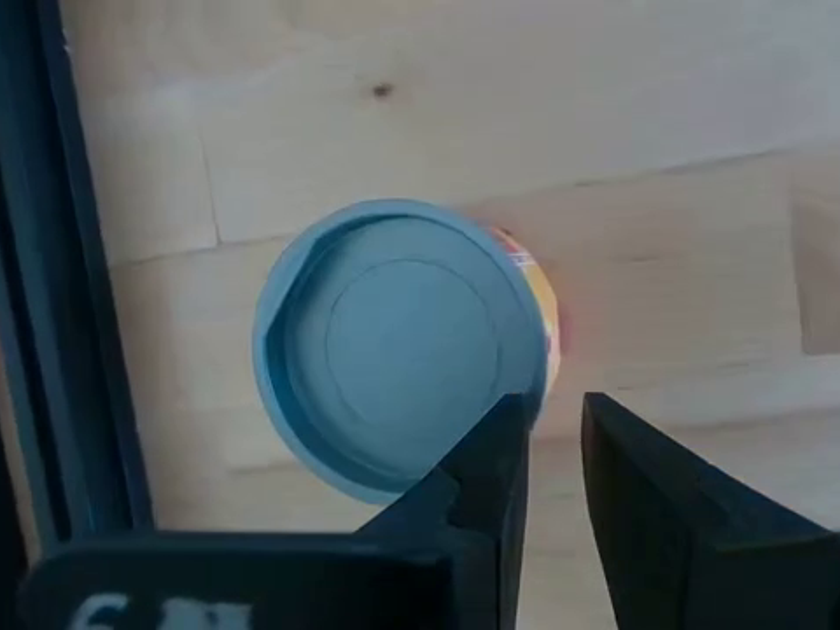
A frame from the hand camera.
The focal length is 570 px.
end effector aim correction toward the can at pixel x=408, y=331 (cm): left by 2.9; up by 1.3
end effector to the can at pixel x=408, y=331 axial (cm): 1.4
